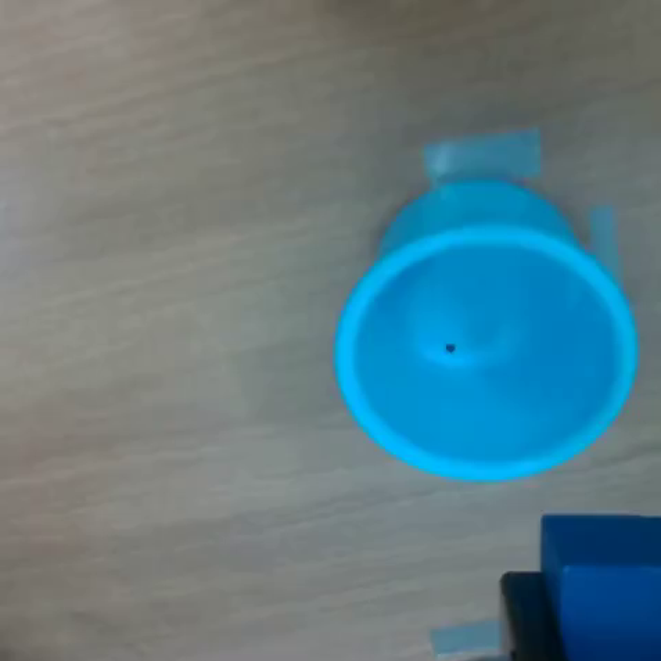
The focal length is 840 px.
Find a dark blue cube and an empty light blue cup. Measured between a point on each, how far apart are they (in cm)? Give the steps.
Dark blue cube: at (627, 581), depth ≈ 13.3 cm
Empty light blue cup: at (485, 355), depth ≈ 35.3 cm
Gap in the image plane ≈ 3.1 cm
Depth gap = 35.3 - 13.3 = 22.0 cm
Distance = √(gap in the image plane² + depth gap²) = √(3.1² + 22.0²) = 22.2 cm
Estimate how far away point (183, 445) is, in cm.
38.9
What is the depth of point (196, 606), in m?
0.437
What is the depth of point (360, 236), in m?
0.338
